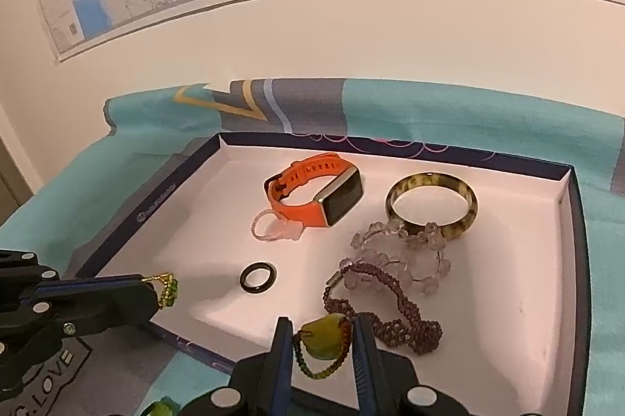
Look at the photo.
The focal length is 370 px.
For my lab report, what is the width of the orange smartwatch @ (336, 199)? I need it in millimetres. 64 millimeters
